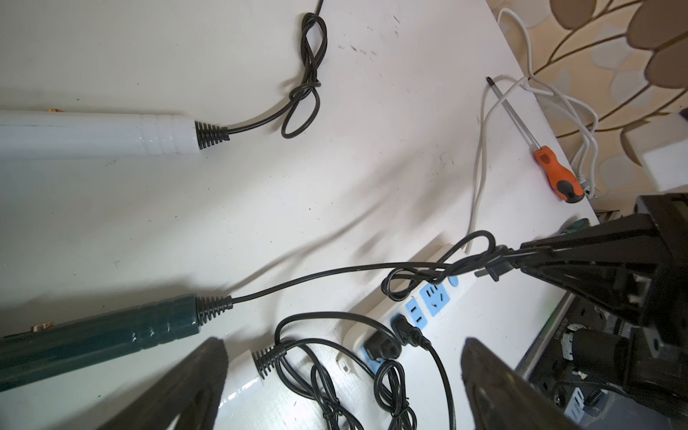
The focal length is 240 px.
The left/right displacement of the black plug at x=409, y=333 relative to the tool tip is 2.6 inches right.
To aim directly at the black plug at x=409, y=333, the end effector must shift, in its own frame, down.
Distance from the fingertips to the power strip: 8.5 inches.
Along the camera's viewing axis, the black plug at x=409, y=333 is 9.4 inches out.
